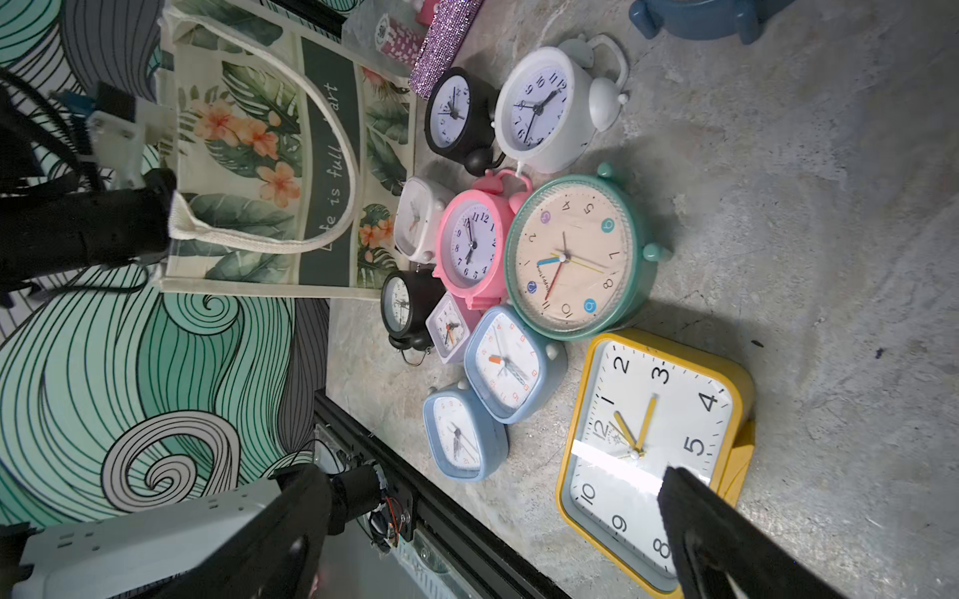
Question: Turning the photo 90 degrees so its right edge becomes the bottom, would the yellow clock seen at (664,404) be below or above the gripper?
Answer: below

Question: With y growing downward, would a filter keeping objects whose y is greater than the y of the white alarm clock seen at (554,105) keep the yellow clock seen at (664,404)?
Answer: yes

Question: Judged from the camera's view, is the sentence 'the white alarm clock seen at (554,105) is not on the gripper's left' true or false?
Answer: true

